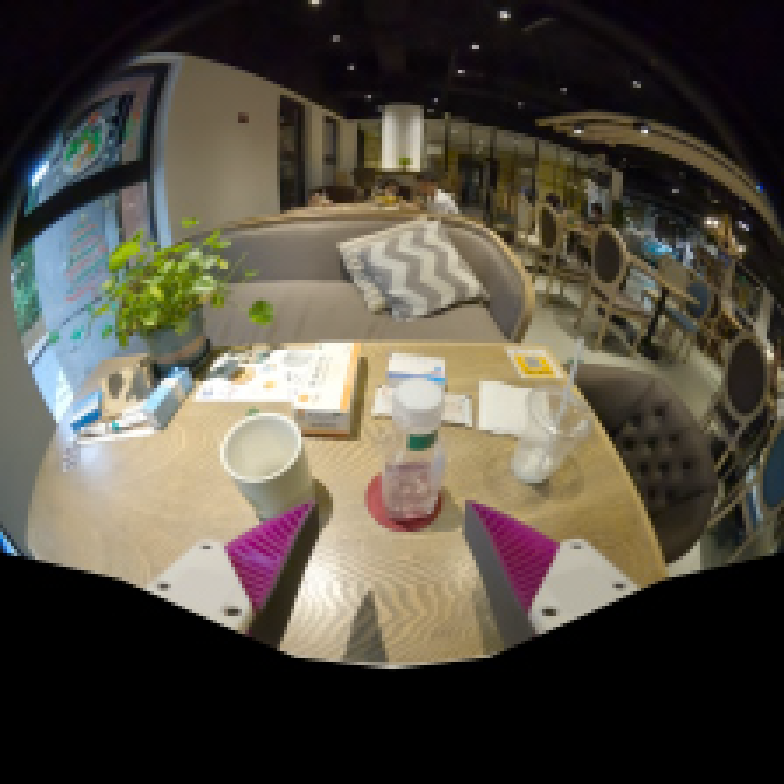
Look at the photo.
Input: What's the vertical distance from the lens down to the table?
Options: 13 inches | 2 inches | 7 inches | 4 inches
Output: 13 inches
